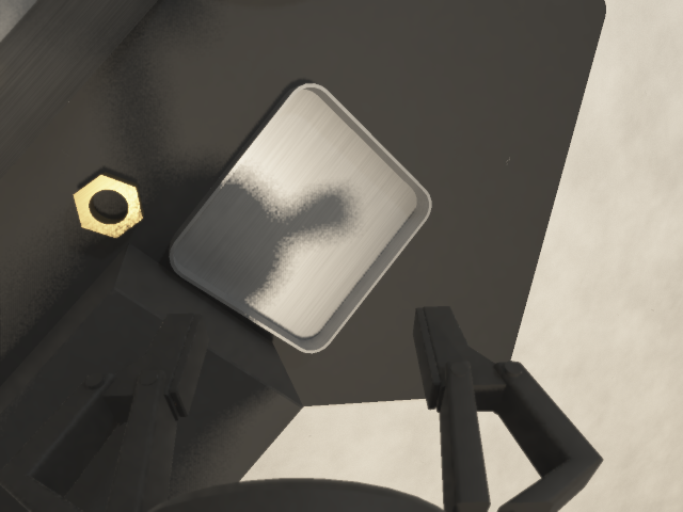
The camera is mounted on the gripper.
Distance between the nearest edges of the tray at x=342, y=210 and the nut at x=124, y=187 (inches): 0.7
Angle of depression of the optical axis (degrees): 64
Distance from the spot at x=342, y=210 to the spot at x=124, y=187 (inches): 4.5
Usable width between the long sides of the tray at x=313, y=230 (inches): 4.0
